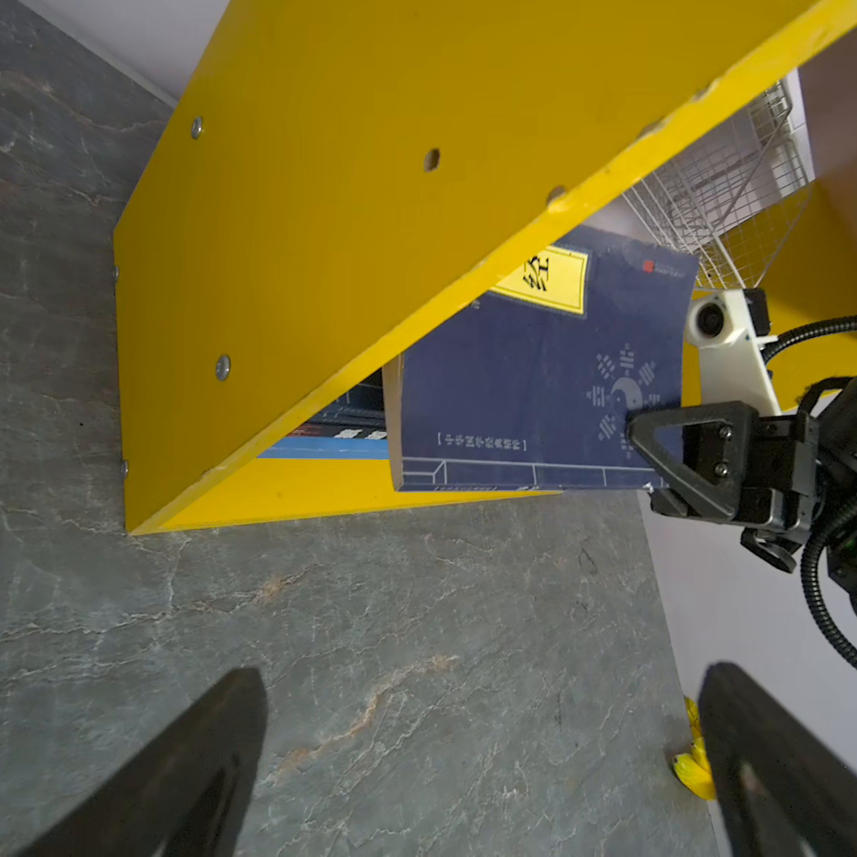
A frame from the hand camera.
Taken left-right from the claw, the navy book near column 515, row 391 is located 2.3 centimeters to the right.
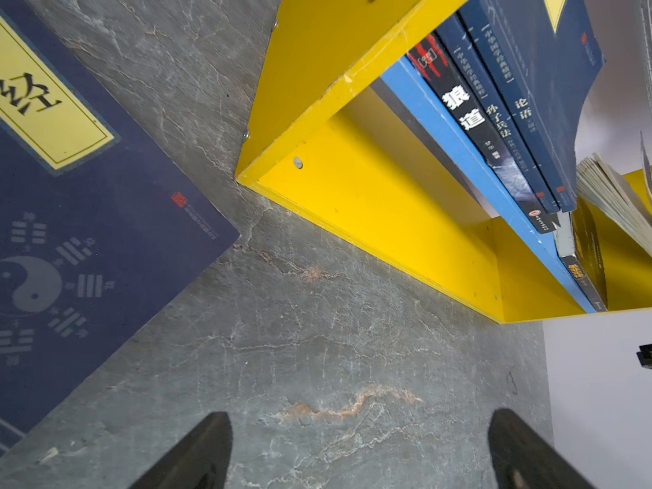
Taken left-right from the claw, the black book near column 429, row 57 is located 3.7 centimeters to the right.
